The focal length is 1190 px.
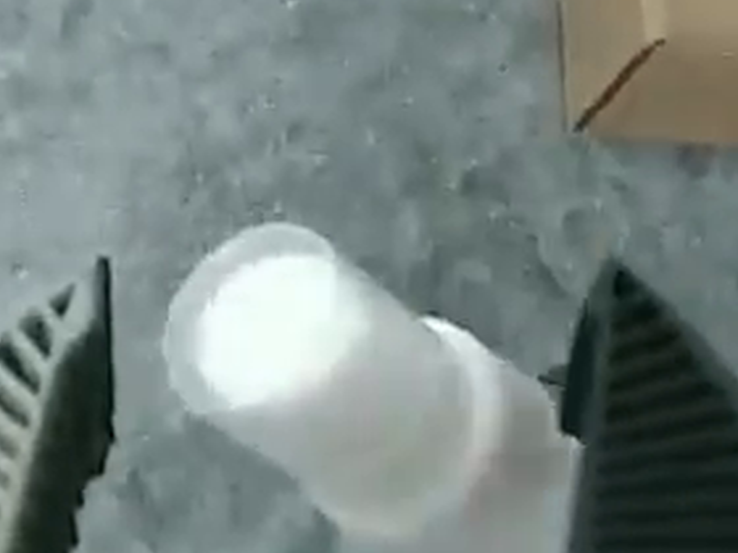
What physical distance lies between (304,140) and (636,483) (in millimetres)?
241

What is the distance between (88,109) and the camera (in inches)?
12.92

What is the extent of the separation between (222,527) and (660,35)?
6.32 inches

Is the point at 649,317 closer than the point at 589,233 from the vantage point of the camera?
Yes

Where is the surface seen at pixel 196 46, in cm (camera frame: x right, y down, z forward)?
(-5.0, -6.7, 34.0)

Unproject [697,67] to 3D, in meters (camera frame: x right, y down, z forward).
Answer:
(0.081, -0.052, 0.300)

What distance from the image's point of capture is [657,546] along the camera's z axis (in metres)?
0.09

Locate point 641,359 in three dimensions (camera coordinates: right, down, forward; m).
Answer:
(0.026, 0.008, 0.119)

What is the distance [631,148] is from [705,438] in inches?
9.70

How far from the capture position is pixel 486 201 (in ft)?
1.09

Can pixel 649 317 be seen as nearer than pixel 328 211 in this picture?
Yes

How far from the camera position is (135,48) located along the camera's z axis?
337 mm

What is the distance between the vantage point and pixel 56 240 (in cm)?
31.3

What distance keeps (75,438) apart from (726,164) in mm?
266

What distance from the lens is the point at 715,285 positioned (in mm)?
330

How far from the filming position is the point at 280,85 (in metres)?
0.34

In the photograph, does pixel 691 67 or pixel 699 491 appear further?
pixel 691 67

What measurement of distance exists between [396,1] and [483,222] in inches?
2.96

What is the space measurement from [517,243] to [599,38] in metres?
0.06

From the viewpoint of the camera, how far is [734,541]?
0.09 m

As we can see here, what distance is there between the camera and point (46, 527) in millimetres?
102
